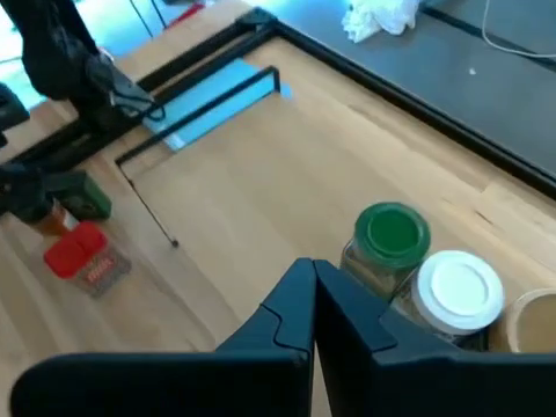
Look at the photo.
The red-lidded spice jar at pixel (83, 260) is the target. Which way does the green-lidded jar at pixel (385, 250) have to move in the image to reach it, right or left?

left

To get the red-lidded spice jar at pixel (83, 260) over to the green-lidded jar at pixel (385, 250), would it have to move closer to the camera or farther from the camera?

closer

